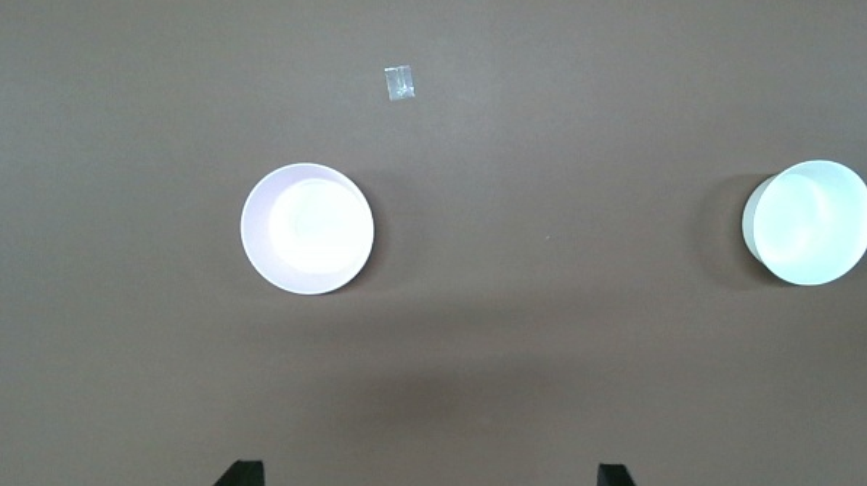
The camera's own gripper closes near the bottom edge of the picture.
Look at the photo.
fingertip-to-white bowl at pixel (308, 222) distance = 42.7 cm
